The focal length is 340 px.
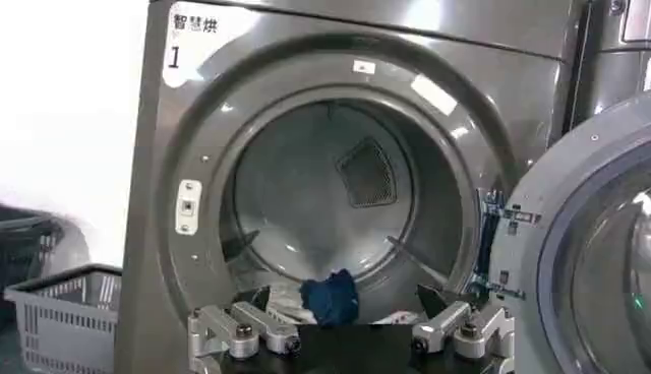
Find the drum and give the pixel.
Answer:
(306, 182)

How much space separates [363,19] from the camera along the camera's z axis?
0.227 metres

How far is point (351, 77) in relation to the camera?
22.3 cm

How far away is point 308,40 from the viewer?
0.731 feet
